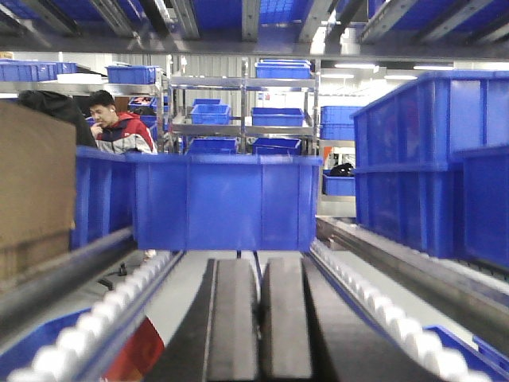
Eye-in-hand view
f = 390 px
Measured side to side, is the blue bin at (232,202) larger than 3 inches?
Yes.
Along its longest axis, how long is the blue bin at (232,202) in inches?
Measured end to end, the blue bin at (232,202) is approximately 13.0 inches.
